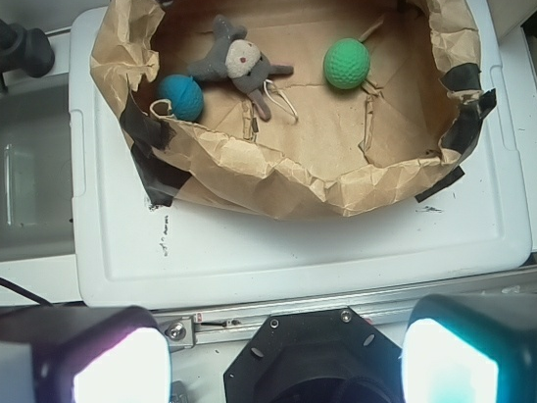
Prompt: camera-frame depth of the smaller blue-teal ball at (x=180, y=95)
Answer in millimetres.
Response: 265 millimetres.

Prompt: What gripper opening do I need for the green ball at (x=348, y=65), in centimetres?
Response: 3.9 centimetres.

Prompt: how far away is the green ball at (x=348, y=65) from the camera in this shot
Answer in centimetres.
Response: 26.9 centimetres.

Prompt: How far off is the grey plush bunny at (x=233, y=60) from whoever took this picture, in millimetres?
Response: 261 millimetres.

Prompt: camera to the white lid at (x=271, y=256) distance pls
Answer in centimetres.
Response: 27.8 centimetres.

